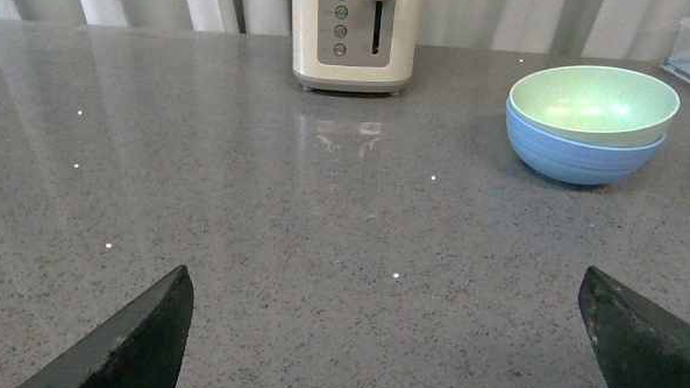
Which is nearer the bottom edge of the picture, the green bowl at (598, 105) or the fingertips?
The fingertips.
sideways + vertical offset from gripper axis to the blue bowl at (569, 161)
18.4 centimeters to the right, 10.6 centimeters down.
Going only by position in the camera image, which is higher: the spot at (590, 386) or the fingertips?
The fingertips.
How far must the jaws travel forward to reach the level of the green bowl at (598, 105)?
35.8 centimeters.
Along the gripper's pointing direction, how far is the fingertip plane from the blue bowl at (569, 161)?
26.6 centimeters.
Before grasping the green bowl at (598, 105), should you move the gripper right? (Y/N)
Y.
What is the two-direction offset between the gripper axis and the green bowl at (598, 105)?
25.0 centimeters to the right, 9.1 centimeters down.
